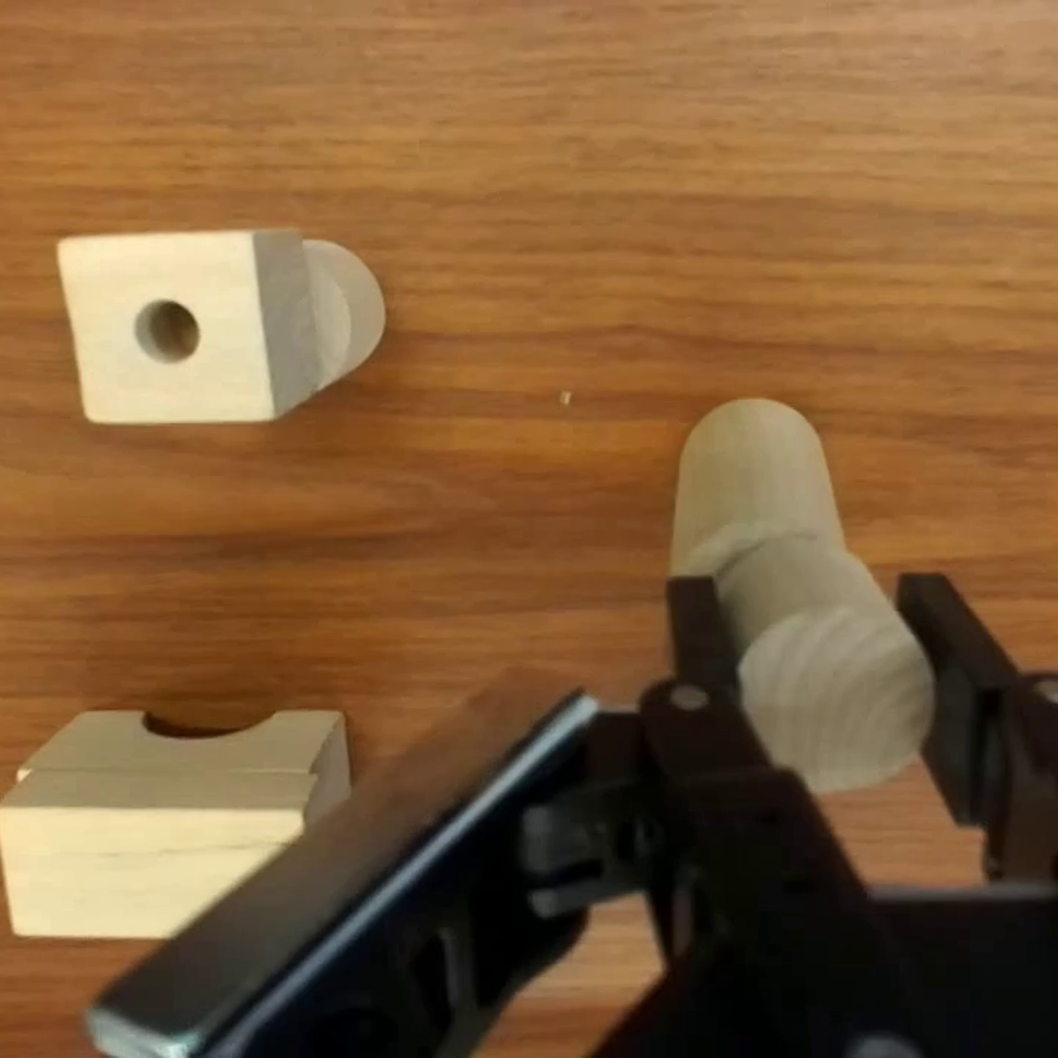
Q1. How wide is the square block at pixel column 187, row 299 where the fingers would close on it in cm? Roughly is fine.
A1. 4 cm

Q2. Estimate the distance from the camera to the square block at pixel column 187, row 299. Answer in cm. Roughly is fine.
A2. 17 cm

